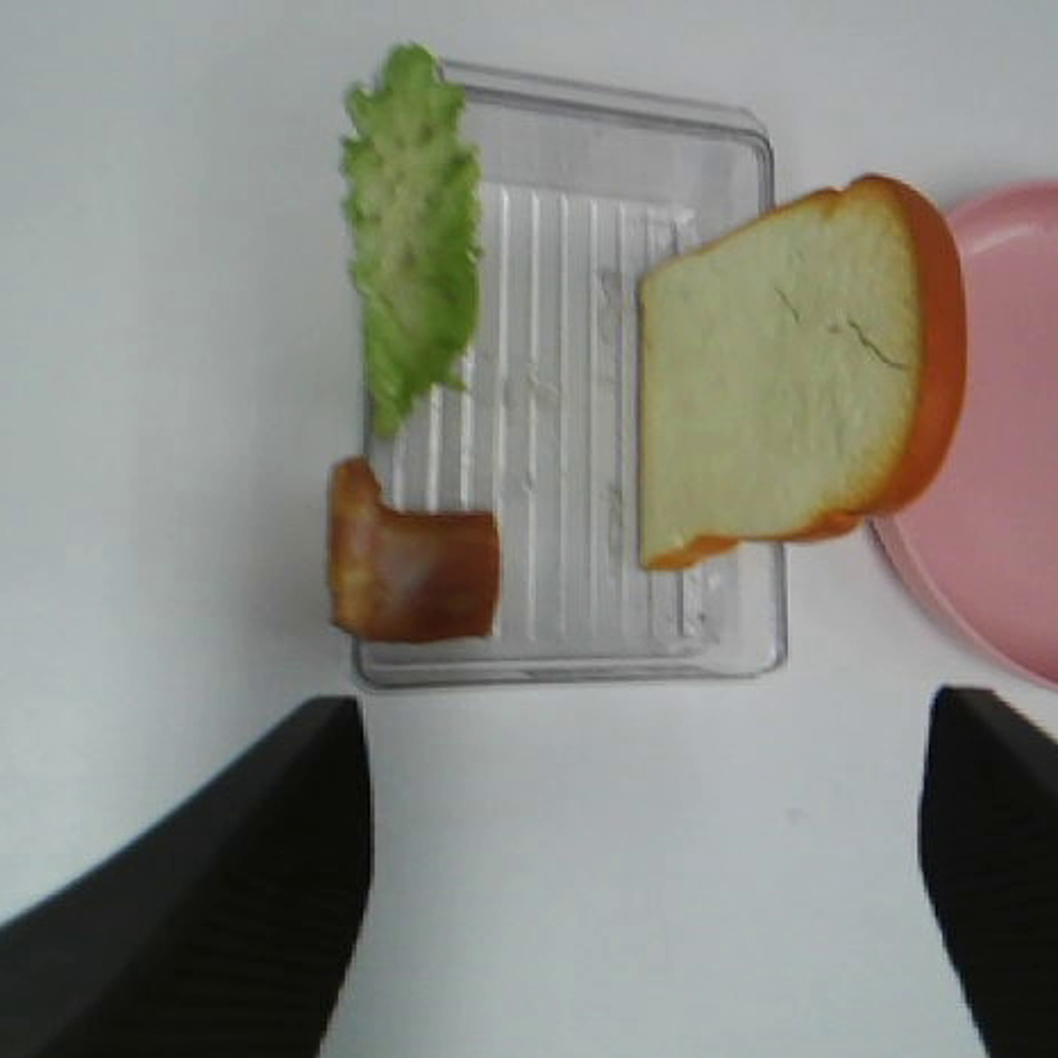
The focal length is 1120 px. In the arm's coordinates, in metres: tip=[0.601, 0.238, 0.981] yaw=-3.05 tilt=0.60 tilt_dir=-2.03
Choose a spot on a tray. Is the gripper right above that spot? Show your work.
Tray: at (605, 185)
Where the gripper would land: (351, 677)
Error right in the image: about 0.083 m
Error up in the image: about 0.178 m
Image right, in the arm's axes = (cos(yaw), sin(yaw)) = (cos(-3.05), sin(-3.05)) = (-0.996, -0.091)
Image up, in the arm's axes = (-sin(yaw), cos(yaw)) = (0.091, -0.996)
Move = error right * image right + error up * image up = 0.083 * (-0.996, -0.091) + 0.178 * (0.091, -0.996) = (-0.066, -0.185) m
Target = tip + move = (0.601, 0.238) + (-0.066, -0.185) = (0.535, 0.053) m
Length of the move = sqrt((-0.066)^2 + (-0.185)^2) = 0.196 m
Lined up (within 0.02 m)? 0.196 >= 0.02, so no
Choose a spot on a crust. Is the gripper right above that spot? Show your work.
Crust: at (907, 475)
Where the gripper would land: (351, 677)
Error right in the image: about 0.121 m
Error up in the image: about 0.056 m
Image right, in the arm's axes = (cos(yaw), sin(yaw)) = (cos(-3.05), sin(-3.05)) = (-0.996, -0.091)
Image up, in the arm's axes = (-sin(yaw), cos(yaw)) = (0.091, -0.996)
Move = error right * image right + error up * image up = 0.121 * (-0.996, -0.091) + 0.056 * (0.091, -0.996) = (-0.115, -0.067) m
Target = tip + move = (0.601, 0.238) + (-0.115, -0.067) = (0.486, 0.171) m
Length of the move = sqrt((-0.115)^2 + (-0.067)^2) = 0.133 m
Lined up (within 0.02 m)? 0.133 >= 0.02, so no
